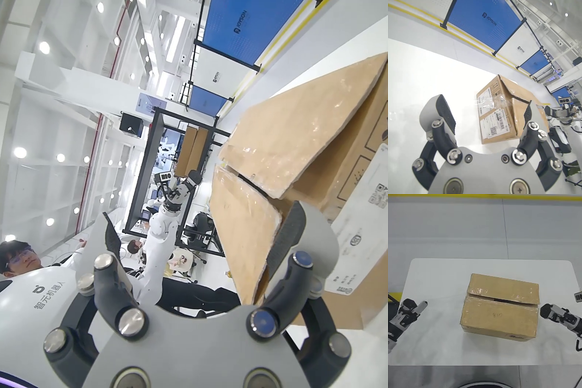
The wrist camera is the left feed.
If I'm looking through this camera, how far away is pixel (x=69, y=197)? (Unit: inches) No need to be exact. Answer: 191 inches
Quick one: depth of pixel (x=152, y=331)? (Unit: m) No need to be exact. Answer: 0.06 metres
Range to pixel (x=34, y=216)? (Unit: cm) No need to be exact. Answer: 397 centimetres
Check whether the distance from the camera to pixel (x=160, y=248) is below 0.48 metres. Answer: No
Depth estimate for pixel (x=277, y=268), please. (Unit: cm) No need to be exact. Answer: 8 centimetres
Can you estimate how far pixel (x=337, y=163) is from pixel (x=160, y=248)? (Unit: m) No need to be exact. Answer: 0.65 metres
